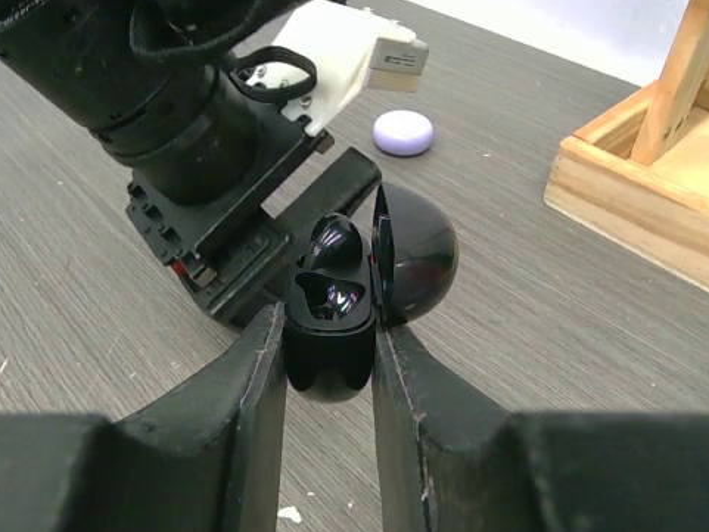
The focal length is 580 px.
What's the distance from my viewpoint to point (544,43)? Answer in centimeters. Approximately 64.6cm
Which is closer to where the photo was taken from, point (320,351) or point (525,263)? Point (320,351)
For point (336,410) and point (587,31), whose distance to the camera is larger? Point (587,31)
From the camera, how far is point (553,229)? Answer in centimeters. Approximately 40.4cm
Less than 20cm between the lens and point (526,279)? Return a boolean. False
